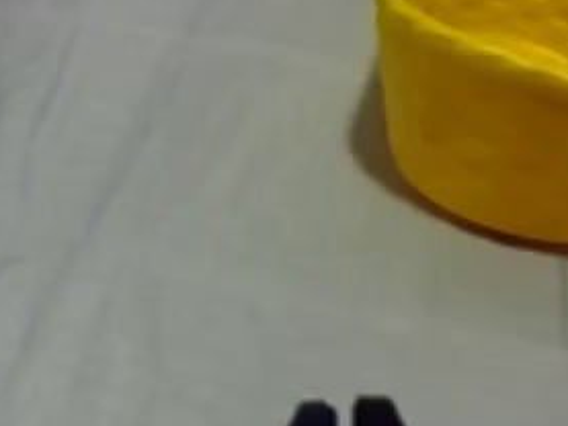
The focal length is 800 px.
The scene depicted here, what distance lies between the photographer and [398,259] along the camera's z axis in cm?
36.2

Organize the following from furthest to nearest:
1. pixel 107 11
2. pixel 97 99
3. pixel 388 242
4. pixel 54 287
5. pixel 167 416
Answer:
1. pixel 107 11
2. pixel 97 99
3. pixel 388 242
4. pixel 54 287
5. pixel 167 416

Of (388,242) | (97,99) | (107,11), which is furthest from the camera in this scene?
(107,11)

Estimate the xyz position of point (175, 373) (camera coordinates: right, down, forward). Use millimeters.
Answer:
(-43, 62, 305)

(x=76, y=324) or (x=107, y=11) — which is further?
(x=107, y=11)

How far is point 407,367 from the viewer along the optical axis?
319 mm

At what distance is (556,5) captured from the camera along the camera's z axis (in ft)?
1.597

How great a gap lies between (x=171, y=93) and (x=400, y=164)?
13.5cm

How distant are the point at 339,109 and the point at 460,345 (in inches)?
6.39

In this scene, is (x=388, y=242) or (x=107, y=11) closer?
(x=388, y=242)

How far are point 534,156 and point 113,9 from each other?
288mm

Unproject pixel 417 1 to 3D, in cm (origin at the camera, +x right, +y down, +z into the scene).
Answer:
(7.7, -12.7, 45.9)

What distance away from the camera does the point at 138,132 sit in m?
0.407

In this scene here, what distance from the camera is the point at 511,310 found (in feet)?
1.140

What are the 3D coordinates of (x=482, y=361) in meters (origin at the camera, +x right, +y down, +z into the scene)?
(0.084, 0.063, 0.325)

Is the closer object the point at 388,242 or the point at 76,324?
the point at 76,324

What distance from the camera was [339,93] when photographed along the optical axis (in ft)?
1.472

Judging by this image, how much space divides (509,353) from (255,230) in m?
0.127

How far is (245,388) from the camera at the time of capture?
30.4cm

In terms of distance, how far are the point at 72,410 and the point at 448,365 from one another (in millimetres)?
153

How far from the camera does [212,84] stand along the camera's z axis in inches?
17.42

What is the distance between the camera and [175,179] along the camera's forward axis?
1.263 feet

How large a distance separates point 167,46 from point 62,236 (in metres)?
0.161
